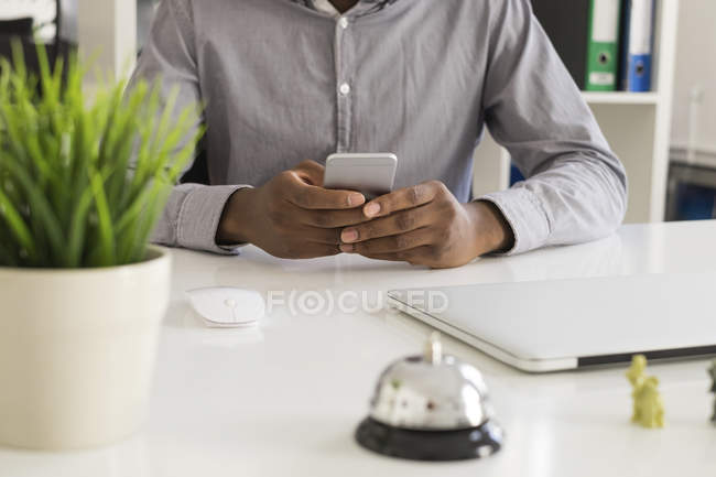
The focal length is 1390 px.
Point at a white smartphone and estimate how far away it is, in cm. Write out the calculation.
Location: (361, 173)
Opposite edges: (326, 172), (394, 173)
Size in pixels = √((394 - 326)² + (173 - 172)²) = 68 px
Actual size ≈ 6.5 cm
Distance = focal length × actual size / size in pixels = 1390 × 6.5 / 68 = 132.9 cm
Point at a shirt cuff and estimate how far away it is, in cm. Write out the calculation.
Location: (204, 218)
Opposite edges: (195, 249), (215, 185)
Size in pixels = √((215 - 195)² + (249 - 185)²) = 67 px
Actual size ≈ 7.0 cm
Distance = focal length × actual size / size in pixels = 1390 × 7.0 / 67 = 145.2 cm
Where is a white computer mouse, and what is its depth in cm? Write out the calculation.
Location: (227, 306)
Opposite edges: (190, 300), (264, 311)
Size in pixels = √((264 - 190)² + (311 - 300)²) = 75 px
Actual size ≈ 6.0 cm
Distance = focal length × actual size / size in pixels = 1390 × 6.0 / 75 = 111.2 cm
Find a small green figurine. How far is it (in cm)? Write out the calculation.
Location: (644, 396)
Opposite edges: (635, 355), (652, 427)
Size in pixels = √((652 - 635)² + (427 - 355)²) = 74 px
Actual size ≈ 4.9 cm
Distance = focal length × actual size / size in pixels = 1390 × 4.9 / 74 = 92.0 cm
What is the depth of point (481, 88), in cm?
177.3
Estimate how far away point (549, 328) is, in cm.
104.7
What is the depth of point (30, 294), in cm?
83.9
